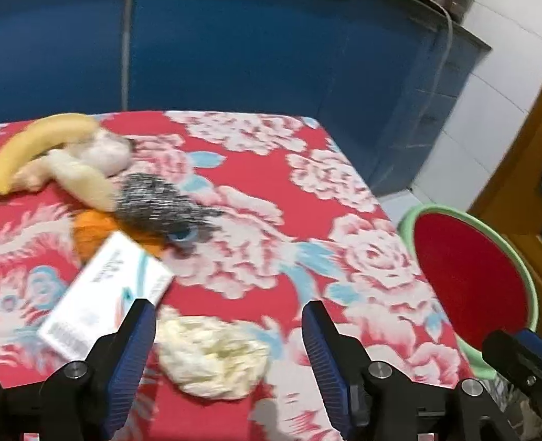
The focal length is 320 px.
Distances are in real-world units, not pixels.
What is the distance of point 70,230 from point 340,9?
650mm

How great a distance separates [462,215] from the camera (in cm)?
43.2

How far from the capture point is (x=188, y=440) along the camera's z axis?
15.0 centimetres

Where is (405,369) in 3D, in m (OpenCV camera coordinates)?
(0.108, 0.113, 0.217)

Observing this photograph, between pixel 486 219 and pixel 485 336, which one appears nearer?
pixel 485 336

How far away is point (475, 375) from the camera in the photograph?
271 mm

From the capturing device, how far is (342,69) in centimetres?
69.8

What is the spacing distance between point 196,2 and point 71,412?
0.554 m

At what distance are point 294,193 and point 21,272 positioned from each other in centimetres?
26.2

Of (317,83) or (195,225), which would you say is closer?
(195,225)

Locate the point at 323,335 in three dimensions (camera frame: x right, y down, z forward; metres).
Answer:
(0.017, 0.036, 0.096)

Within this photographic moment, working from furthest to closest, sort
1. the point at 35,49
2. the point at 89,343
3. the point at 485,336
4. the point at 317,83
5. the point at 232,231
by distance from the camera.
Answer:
1. the point at 317,83
2. the point at 485,336
3. the point at 35,49
4. the point at 232,231
5. the point at 89,343

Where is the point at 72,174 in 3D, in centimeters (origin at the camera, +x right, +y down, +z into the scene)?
(-13.9, -3.3, 19.6)

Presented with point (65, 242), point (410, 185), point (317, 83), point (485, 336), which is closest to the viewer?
point (65, 242)

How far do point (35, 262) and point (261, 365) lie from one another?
183 mm

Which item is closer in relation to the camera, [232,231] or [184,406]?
[184,406]

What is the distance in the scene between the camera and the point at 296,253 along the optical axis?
0.273 m

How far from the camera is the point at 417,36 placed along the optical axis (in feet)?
2.399

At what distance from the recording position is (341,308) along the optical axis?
0.803 feet

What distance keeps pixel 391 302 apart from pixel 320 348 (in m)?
0.189

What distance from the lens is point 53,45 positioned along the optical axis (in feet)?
1.159

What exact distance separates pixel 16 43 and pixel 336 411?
1.803ft

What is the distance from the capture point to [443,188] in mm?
1292
